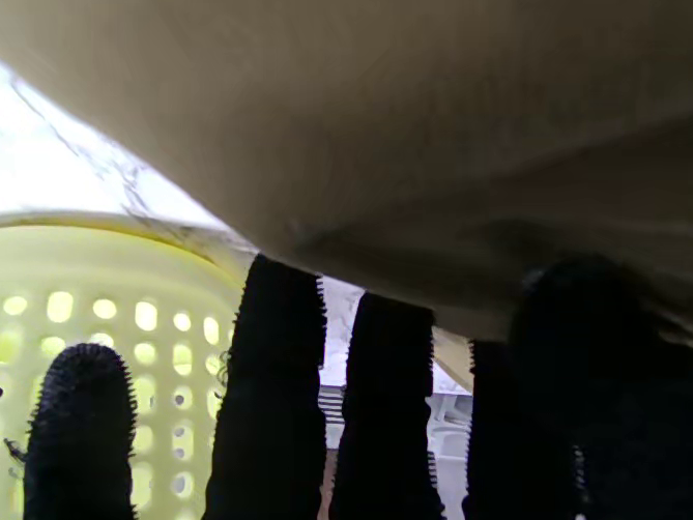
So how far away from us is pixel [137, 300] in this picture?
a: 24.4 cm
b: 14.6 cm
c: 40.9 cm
a

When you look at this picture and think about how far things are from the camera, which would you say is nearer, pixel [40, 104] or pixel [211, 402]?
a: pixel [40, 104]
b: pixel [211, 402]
a

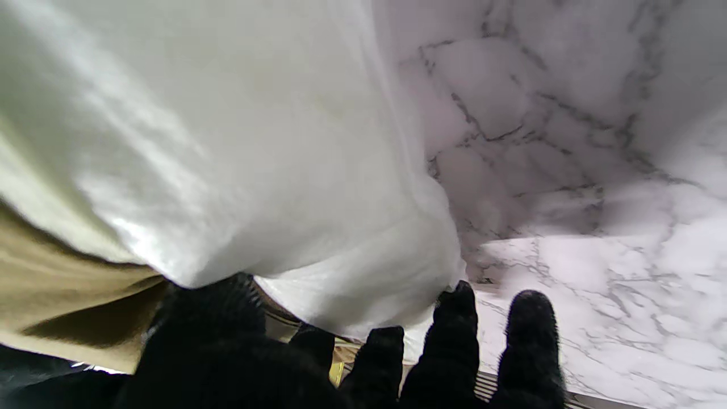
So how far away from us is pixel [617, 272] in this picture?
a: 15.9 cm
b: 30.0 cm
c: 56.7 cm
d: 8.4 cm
a

